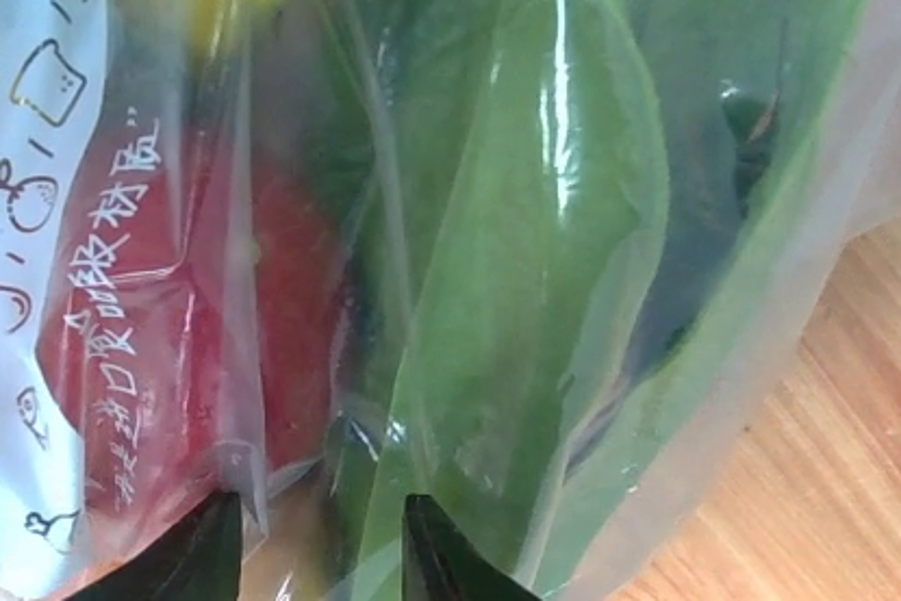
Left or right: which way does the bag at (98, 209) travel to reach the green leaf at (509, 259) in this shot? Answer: right
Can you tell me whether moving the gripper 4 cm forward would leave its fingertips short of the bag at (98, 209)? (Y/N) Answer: N
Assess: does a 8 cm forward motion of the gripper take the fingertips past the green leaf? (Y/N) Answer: Y
